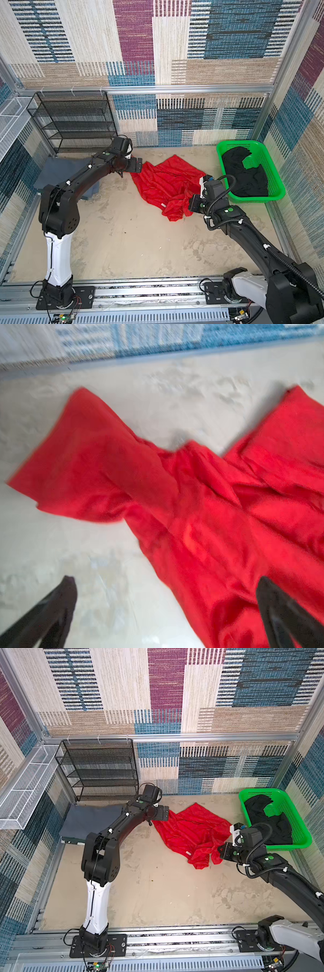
Question: Is the red cloth located at (253, 506) beyond where the jaws end up after a 6.7cm advance along their pointing direction?
Answer: yes

Question: L/R offset to the red cloth located at (253, 506) from the tips in cm?
Answer: 10.8 right

